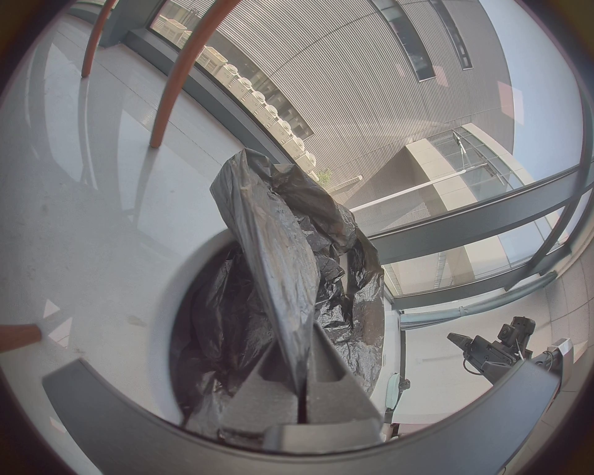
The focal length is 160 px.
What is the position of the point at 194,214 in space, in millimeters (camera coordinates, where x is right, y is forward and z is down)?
(-218, 300, -49)

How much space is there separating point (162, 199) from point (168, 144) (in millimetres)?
141

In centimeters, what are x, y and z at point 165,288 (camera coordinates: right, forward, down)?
(-23.2, 22.4, 9.0)

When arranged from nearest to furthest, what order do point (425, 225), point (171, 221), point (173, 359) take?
point (173, 359) < point (171, 221) < point (425, 225)

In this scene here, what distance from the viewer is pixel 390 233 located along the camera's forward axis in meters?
0.832

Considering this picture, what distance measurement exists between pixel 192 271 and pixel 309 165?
0.528 metres

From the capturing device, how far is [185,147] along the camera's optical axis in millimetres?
301

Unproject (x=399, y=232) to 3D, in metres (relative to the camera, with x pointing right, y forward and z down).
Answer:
(0.566, 0.799, -0.030)

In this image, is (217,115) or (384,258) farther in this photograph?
(384,258)

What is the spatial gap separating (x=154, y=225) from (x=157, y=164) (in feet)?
0.430

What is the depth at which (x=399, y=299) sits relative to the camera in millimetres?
1761

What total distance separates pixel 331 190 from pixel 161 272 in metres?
0.654

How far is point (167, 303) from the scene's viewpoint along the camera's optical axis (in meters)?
0.219

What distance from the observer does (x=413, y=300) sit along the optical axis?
5.405 feet

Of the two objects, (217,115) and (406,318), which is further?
(406,318)

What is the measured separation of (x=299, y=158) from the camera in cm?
56.9

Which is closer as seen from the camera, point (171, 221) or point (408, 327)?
point (171, 221)

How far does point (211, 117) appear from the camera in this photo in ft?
1.220

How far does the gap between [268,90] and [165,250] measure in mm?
513

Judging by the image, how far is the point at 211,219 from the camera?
33.2 cm

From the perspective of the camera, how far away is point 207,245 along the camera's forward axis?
0.310 m

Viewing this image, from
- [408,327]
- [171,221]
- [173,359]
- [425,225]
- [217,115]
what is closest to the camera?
[173,359]

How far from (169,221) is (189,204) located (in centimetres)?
5.9
